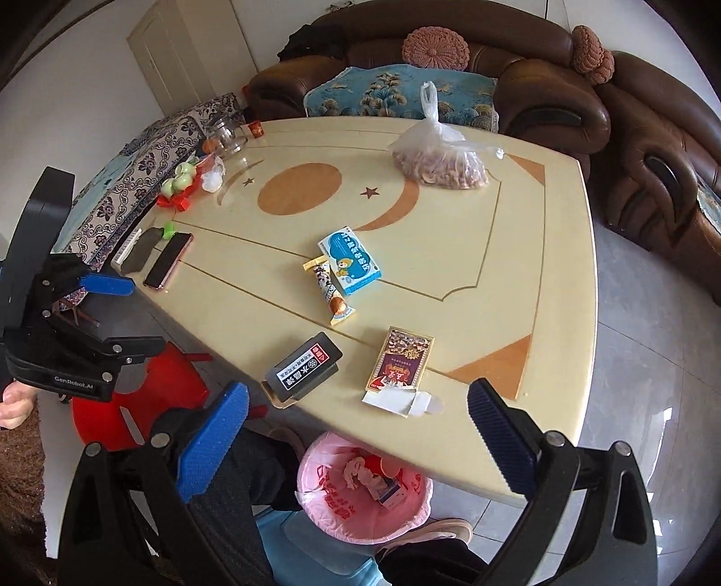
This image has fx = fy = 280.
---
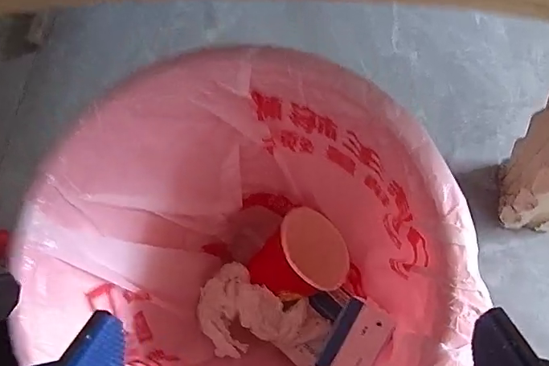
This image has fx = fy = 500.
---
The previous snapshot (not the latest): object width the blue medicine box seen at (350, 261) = 2.5 inches
